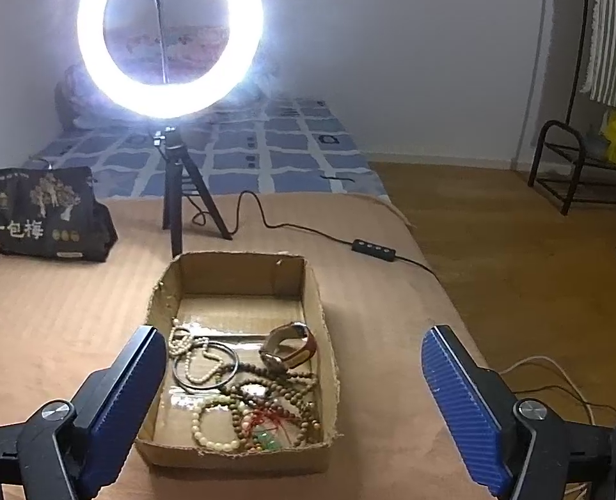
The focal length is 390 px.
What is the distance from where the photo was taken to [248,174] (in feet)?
2.900

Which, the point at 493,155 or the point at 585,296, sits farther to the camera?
the point at 493,155

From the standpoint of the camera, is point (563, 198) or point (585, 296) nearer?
point (585, 296)

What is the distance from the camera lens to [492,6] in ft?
4.919

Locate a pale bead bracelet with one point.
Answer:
[215, 429]

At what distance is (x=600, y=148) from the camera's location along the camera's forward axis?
1.516m

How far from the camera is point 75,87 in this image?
1.065 meters

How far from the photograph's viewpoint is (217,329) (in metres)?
0.439

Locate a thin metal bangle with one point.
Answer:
(206, 365)

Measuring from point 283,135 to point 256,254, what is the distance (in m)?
0.773

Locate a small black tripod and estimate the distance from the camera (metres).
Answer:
(177,197), 0.532 metres

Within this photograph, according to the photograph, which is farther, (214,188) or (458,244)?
(458,244)

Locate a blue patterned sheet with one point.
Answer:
(263,157)

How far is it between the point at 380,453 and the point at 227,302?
0.261 m

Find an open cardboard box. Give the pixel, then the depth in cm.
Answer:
(315, 312), 42.0 cm

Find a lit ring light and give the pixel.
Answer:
[170,23]

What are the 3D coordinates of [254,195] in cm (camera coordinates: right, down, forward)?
(-10.5, -10.7, 76.3)

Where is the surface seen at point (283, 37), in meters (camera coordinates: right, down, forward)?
(-0.100, -0.916, 1.523)

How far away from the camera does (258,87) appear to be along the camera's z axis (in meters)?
1.200

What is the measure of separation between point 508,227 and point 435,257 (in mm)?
451

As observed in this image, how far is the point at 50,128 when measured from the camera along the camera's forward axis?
3.532 ft

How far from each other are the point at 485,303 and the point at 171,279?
0.901 metres

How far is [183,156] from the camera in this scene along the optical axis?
527 millimetres
